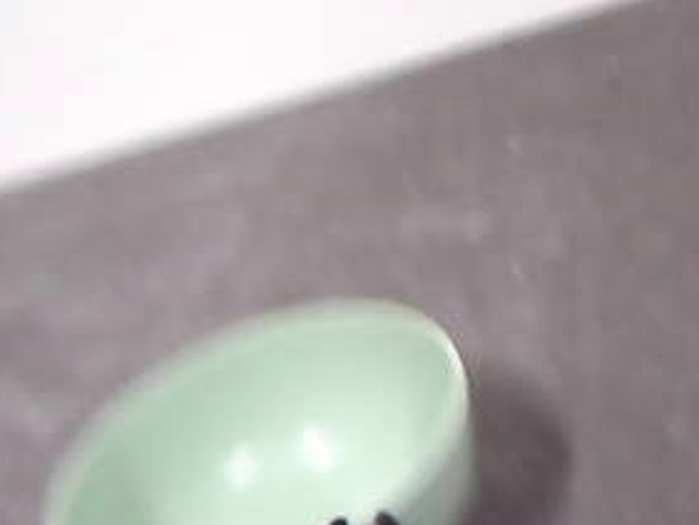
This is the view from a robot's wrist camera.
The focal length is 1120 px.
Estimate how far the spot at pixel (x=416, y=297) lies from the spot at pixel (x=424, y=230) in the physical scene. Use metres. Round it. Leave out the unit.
0.06
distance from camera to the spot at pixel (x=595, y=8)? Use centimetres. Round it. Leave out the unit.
72
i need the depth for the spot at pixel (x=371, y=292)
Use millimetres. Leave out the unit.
509
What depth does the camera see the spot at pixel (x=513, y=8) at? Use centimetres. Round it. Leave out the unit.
73
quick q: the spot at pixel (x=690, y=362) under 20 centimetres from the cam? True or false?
false
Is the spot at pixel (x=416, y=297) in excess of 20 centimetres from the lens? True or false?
true
